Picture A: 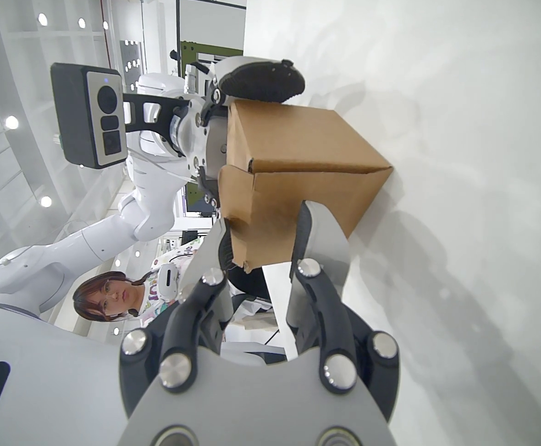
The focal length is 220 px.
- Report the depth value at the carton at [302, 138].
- 12.6 centimeters
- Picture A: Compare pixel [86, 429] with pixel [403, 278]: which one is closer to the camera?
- pixel [403, 278]
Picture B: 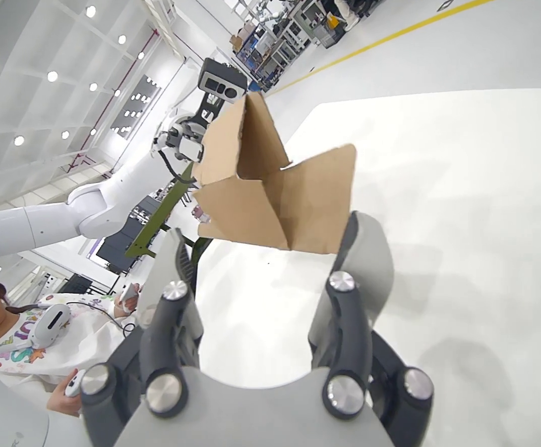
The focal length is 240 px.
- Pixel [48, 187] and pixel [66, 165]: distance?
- 68.8 centimeters
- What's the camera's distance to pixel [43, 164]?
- 497.6 centimeters
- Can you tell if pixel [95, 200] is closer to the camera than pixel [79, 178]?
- yes
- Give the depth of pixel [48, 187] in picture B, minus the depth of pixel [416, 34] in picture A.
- 493.6 centimeters
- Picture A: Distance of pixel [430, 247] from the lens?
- 10.0 centimeters
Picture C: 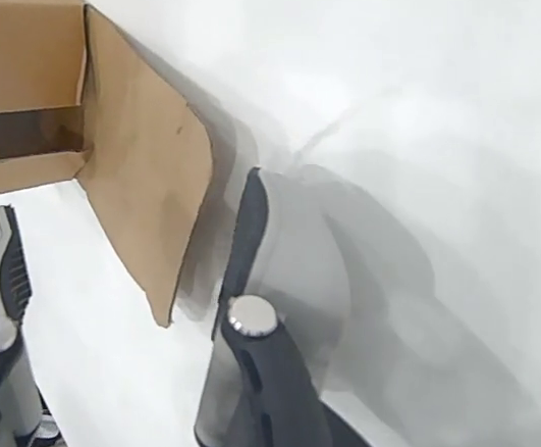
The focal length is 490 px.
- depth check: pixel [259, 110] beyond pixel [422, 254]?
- yes
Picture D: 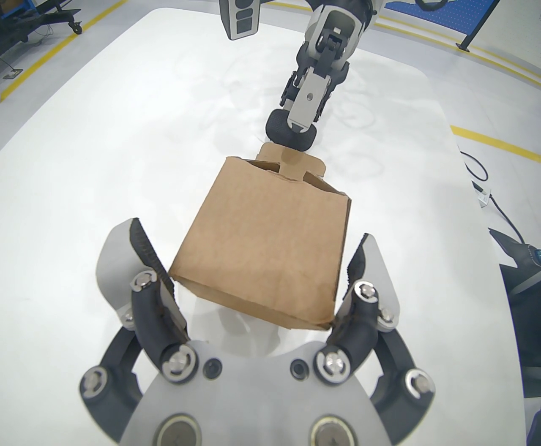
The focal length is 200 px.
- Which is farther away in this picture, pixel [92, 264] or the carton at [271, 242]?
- pixel [92, 264]
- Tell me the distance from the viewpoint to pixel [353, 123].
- 28.4 centimeters
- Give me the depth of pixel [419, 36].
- 200.9 centimeters
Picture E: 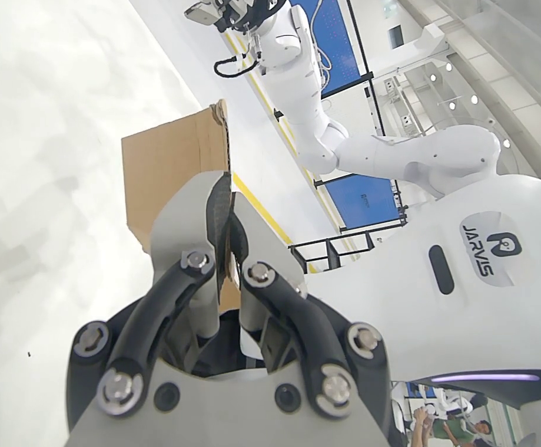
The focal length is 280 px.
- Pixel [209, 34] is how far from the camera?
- 236.5 centimeters
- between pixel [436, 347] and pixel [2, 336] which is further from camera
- pixel [436, 347]
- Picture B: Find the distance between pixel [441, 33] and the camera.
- 136.1 centimeters
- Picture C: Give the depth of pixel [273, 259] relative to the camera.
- 9.1 centimeters
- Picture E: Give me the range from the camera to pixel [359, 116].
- 355.7 centimeters
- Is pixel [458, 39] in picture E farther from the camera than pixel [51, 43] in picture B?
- yes
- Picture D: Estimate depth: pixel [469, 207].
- 24.4 centimeters
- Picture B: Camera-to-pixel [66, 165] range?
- 539.8 centimeters
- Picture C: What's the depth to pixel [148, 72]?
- 14.2 centimeters
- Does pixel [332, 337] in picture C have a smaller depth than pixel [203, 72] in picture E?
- yes
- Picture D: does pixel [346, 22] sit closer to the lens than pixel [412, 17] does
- yes
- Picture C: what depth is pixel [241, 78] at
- 12.3 centimeters
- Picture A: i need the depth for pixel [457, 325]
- 8.9 centimeters
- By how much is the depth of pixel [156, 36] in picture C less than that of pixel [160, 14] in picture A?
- 398.0 centimeters
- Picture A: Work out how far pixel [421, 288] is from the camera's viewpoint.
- 10.6 centimeters
